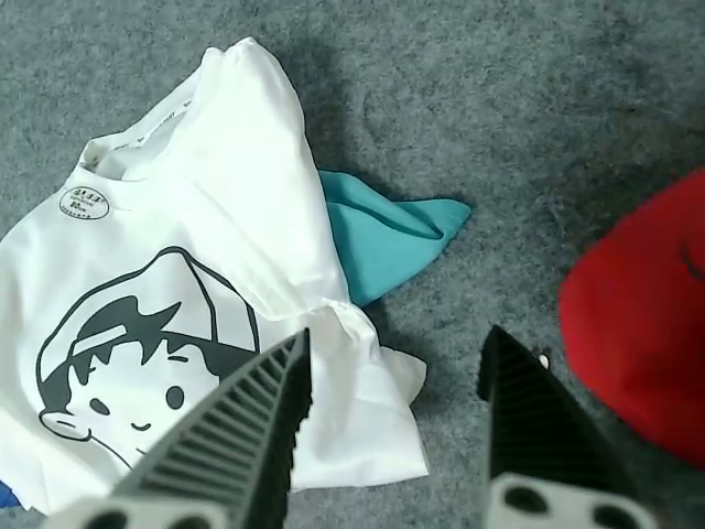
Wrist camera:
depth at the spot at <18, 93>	38.6 centimetres
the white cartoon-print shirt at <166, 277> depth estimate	26.5 centimetres
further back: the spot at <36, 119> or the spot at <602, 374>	the spot at <36, 119>
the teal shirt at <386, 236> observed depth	26.7 centimetres
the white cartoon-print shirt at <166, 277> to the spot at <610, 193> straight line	23.4 centimetres
